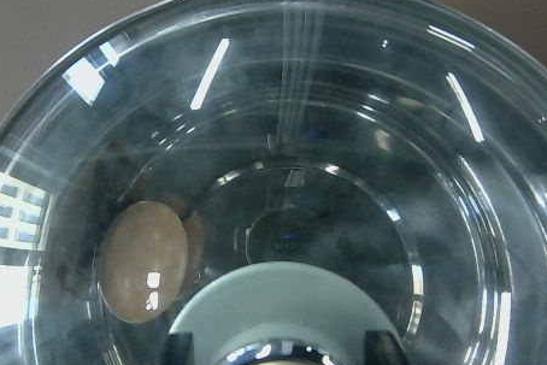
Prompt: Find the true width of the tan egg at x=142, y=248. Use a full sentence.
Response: The tan egg at x=142, y=248 is approximately 1.6 in in width.

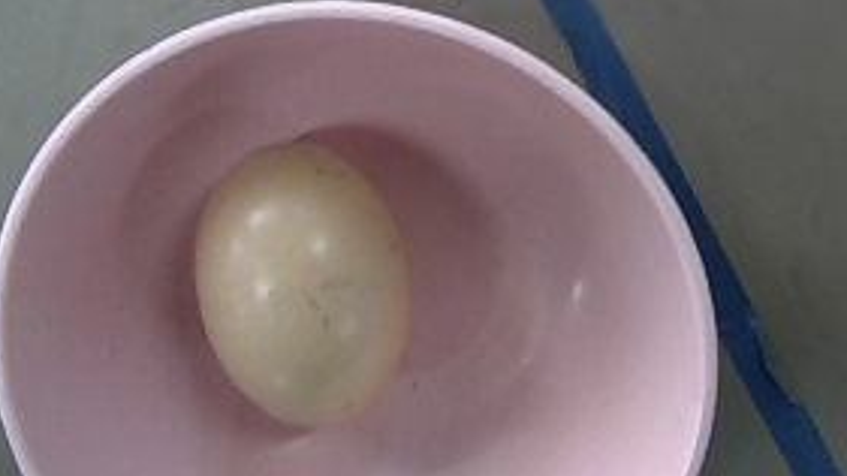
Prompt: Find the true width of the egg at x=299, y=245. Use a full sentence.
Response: The egg at x=299, y=245 is approximately 1.7 in in width.

